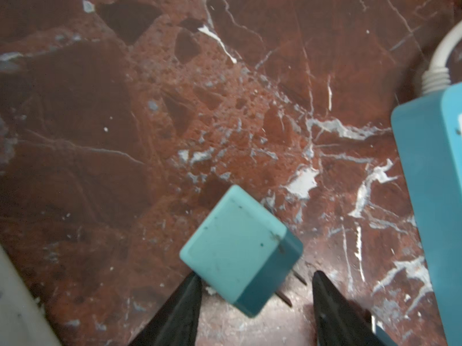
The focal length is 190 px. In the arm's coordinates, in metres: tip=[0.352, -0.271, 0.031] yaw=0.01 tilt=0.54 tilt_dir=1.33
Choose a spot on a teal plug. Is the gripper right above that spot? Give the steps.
Teal plug: pixel (240, 248)
Where the gripper would land: (257, 281)
Error right in the picture ≈ -0.009 m
Error up in the picture ≈ 0.018 m
Picture right, in the arm's axes = (cos(yaw), sin(yaw)) = (cos(0.01), sin(0.01)) = (1.000, 0.010)
Picture up, in the arm's axes = (-sin(yaw), cos(yaw)) = (-0.010, 1.000)
Move = error right × picture right + error up × picture up = -0.009 × (1.000, 0.010) + 0.018 × (-0.010, 1.000) = (-0.009, 0.018) m
Target = tip + move = (0.352, -0.271) + (-0.009, 0.018) = (0.343, -0.253) m
Length of the move = √((-0.009)² + 0.018²) = 0.02012 m
Lined up (within 0.02 m)? 0.02012 ≥ 0.02, so no
